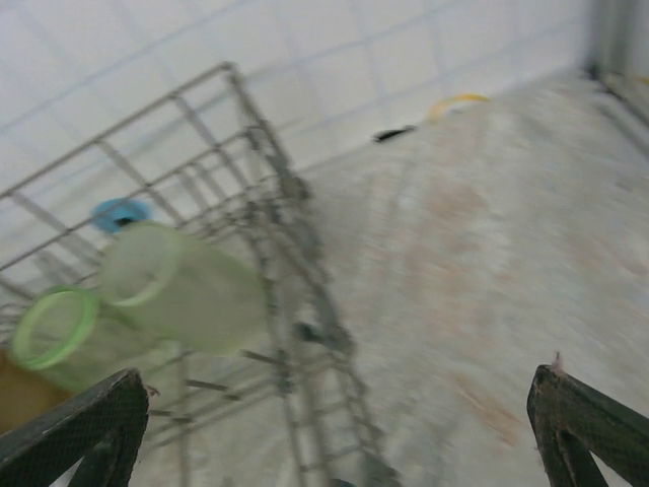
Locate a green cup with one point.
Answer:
(194,289)

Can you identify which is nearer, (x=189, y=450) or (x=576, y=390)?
(x=576, y=390)

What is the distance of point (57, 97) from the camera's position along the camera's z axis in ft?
1.40

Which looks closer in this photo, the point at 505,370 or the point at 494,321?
the point at 505,370

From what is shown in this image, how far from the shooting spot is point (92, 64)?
1.323 ft

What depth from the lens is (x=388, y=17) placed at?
1.293 feet

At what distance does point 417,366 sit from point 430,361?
0.01m

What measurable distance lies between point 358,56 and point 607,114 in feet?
0.82

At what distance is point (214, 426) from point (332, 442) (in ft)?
0.36

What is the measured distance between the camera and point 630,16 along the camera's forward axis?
380mm

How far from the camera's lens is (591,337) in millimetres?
262

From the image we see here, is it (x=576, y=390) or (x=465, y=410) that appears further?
(x=465, y=410)

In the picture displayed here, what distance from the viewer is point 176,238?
253mm

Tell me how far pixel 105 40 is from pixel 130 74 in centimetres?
3.7

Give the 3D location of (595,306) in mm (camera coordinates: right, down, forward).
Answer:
(185, 44, 272)

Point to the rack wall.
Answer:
[275, 194]

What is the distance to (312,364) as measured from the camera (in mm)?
331

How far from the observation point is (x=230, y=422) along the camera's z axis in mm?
329

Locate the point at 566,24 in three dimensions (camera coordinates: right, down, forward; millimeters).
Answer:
(250, -230, 412)
